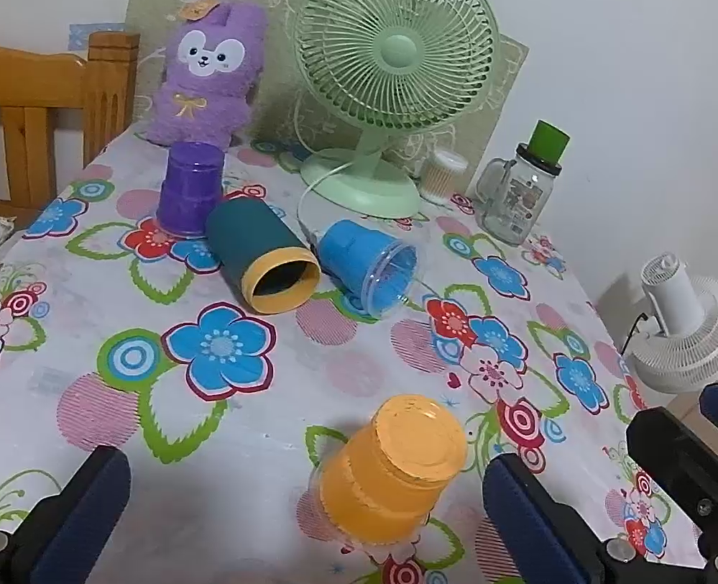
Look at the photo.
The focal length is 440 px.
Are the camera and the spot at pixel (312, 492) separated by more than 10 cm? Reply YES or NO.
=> YES.
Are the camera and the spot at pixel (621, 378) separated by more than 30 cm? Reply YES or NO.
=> YES.
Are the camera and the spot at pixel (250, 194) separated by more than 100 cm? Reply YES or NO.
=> NO.
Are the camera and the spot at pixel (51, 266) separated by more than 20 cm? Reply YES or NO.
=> YES.
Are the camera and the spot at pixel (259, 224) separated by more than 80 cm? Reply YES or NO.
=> NO.
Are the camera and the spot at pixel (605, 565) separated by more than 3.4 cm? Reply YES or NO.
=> YES.
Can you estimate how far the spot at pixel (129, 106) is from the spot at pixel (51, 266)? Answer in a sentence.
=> From the spot at pixel (51, 266) to the spot at pixel (129, 106) it is 36.3 cm.
